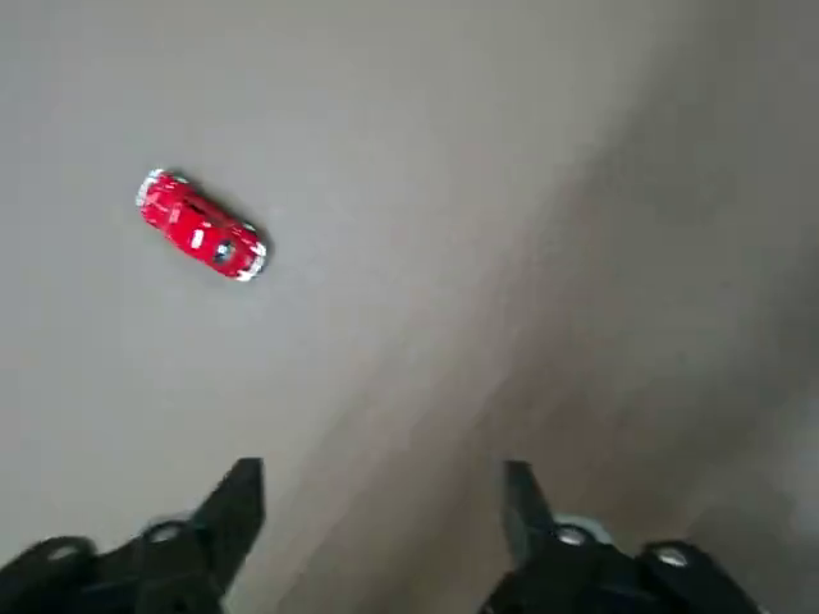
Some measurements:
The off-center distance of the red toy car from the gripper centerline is fifteen centimetres left.
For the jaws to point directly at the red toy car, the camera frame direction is up.
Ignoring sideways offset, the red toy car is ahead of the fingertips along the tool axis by twenty-five centimetres.
